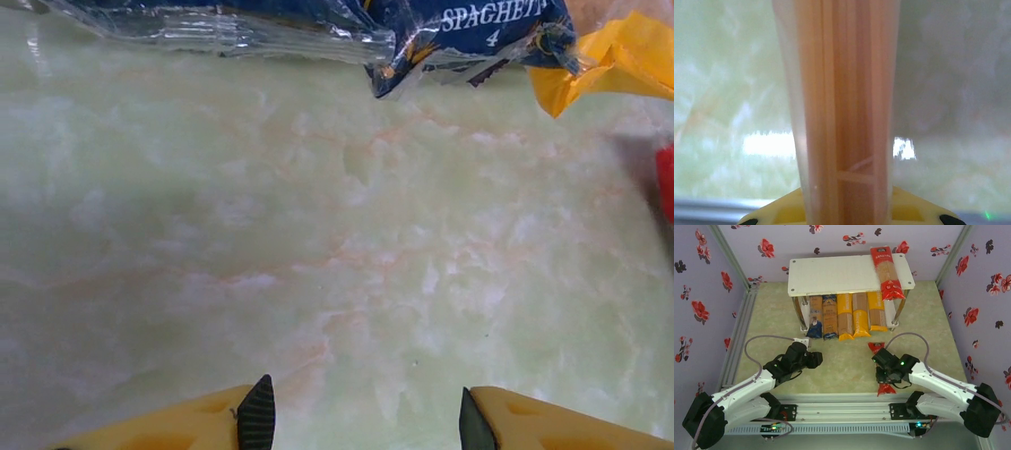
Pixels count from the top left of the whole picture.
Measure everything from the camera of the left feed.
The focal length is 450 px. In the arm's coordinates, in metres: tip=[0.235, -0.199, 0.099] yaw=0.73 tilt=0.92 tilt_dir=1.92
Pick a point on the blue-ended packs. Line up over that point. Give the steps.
Blue-ended packs: pixel (462, 15)
Going straight down, the gripper lands at: (269, 382)
Error right in the picture ~ 0.024 m
Error up in the picture ~ 0.100 m
Picture right, in the arm's axes = (cos(yaw), sin(yaw)) = (cos(0.73), sin(0.73)) = (0.745, 0.667)
Picture up, in the arm's axes = (-sin(yaw), cos(yaw)) = (-0.667, 0.745)
Move = error right * picture right + error up * picture up = 0.024 * (0.745, 0.667) + 0.100 * (-0.667, 0.745) = (-0.049, 0.091) m
Target = tip + move = (0.235, -0.199) + (-0.049, 0.091) = (0.186, -0.108) m
Distance to move = sqrt((-0.049)**2 + 0.091**2) = 0.103 m
Lined up before moving (within 0.02 m)? 0.103 >= 0.02, so no
